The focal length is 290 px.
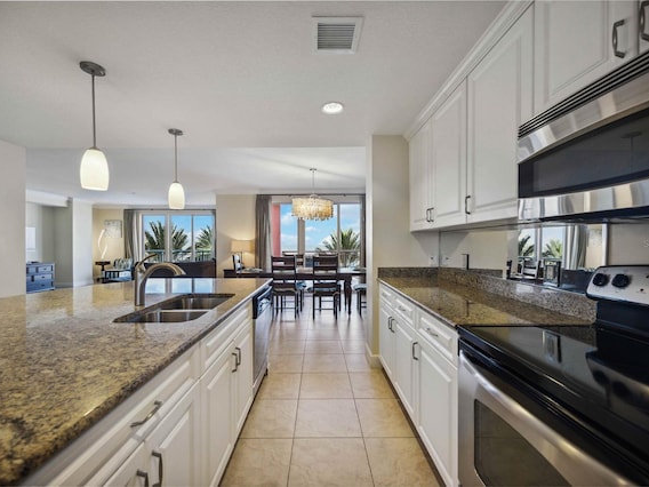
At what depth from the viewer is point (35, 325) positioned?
1.17m

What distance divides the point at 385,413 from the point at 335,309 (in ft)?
9.07

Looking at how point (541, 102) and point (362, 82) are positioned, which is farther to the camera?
point (362, 82)

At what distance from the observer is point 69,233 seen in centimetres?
790

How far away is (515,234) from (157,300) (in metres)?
2.25

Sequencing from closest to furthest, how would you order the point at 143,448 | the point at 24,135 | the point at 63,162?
the point at 143,448 → the point at 24,135 → the point at 63,162

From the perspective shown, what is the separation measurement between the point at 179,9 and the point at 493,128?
1622 millimetres

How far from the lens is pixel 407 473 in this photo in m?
1.57

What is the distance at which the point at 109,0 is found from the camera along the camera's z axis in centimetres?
126

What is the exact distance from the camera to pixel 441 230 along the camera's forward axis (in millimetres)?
2746

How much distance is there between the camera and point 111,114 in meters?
2.33

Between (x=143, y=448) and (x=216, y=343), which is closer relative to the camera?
(x=143, y=448)

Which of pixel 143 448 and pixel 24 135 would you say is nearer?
pixel 143 448

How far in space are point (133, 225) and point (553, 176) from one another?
10.5 meters

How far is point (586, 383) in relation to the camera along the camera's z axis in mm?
730

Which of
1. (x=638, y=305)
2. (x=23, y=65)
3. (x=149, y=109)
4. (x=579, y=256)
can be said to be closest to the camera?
(x=638, y=305)

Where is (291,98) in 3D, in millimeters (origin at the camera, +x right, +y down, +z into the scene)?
(-241, -1064, 2122)

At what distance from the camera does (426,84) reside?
6.47 ft

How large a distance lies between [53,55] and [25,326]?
150cm

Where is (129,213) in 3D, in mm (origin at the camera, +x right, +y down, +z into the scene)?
(-6164, -960, 9017)

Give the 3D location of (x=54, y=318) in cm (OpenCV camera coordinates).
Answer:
(-122, 34, 128)

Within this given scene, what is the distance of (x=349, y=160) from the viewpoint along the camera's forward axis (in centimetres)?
447

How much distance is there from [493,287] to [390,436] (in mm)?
1202
